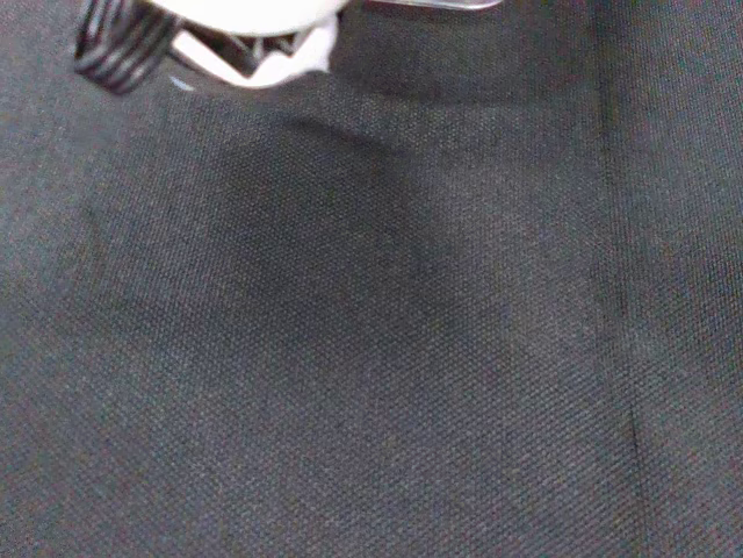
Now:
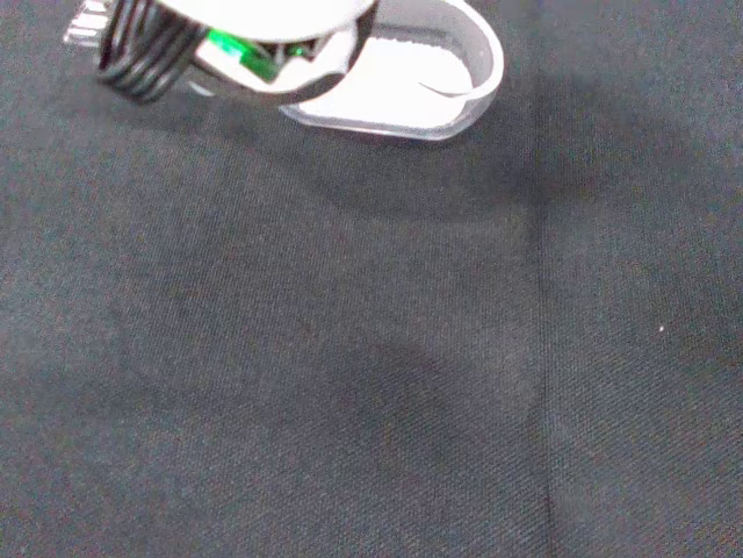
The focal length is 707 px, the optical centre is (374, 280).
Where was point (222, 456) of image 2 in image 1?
[224, 379]
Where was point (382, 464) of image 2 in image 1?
[424, 387]
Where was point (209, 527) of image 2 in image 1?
[209, 464]
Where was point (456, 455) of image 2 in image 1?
[516, 375]
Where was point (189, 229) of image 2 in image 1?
[177, 115]
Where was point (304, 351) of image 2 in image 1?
[322, 256]
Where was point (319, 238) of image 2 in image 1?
[336, 126]
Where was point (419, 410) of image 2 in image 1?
[467, 323]
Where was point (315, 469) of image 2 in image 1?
[340, 393]
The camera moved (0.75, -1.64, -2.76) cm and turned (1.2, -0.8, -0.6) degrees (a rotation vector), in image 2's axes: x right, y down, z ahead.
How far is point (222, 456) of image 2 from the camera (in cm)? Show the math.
Match in image 1: (224, 379)
Lens distortion: small
With the camera's turn undone = (224, 379) rotated by (-1.2, 0.8, 0.6) degrees = (233, 392)
Parallax in y = 392 - 456 = -64 px
Pixels from centre = 392 - 280 = 112 px
Depth = (focal length × move down - pixels from centre × move ahead) / parallax = (707 × (-1.64) - 112 × (-2.76)) / (-64) = (-1159.48 - (-309.12)) / (-64) = -850.36 / (-64) = 13.3 cm
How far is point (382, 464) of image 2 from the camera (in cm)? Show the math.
Match in image 1: (424, 387)
Lens distortion: small
With the camera's turn undone = (424, 387) rotated by (-1.2, 0.8, 0.6) degrees = (433, 403)
Parallax in y = 403 - 464 = -61 px
Pixels from centre = 403 - 280 = 123 px
Depth = (focal length × move down - pixels from centre × move ahead) / parallax = (707 × (-1.64) - 123 × (-2.76)) / (-61) = (-1159.48 - (-339.48)) / (-61) = -820 / (-61) = 13.4 cm
